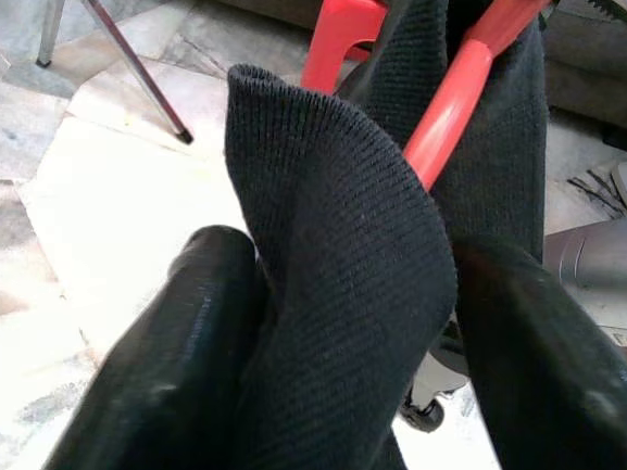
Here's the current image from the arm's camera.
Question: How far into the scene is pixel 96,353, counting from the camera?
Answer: ~77.9 cm

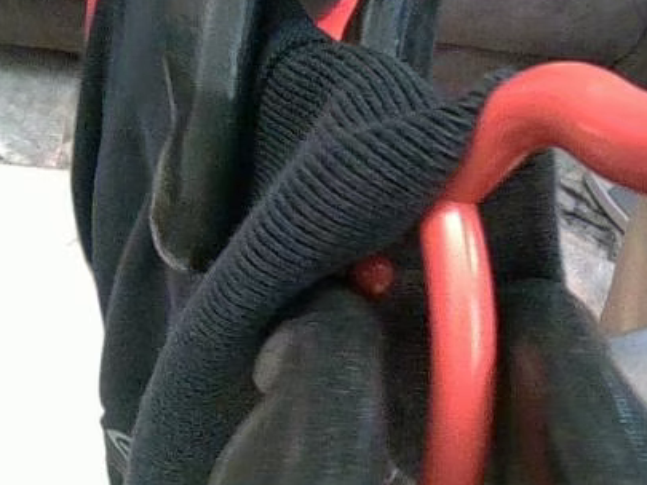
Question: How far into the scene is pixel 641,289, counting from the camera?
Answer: ~80.2 cm

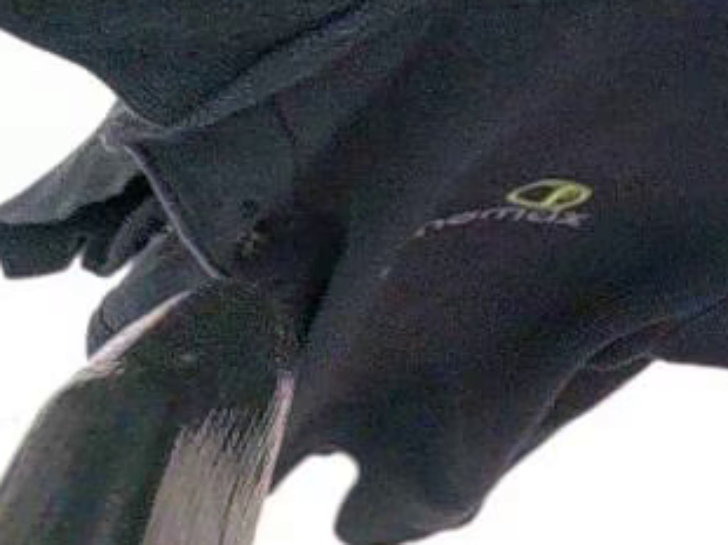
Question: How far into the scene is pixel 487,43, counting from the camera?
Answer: ~10.8 cm

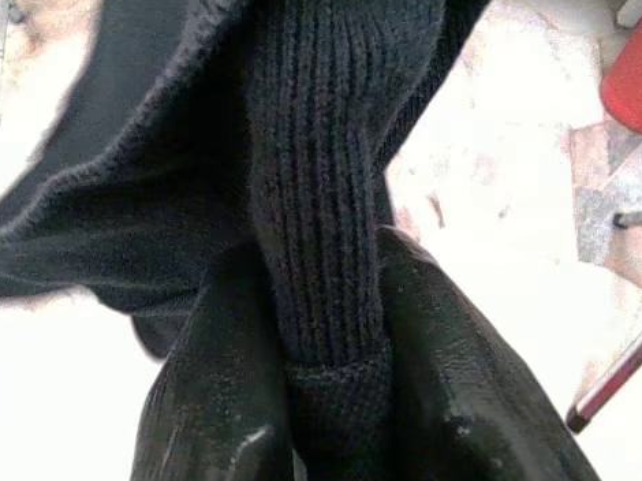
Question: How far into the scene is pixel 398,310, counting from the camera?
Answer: ~6.8 cm

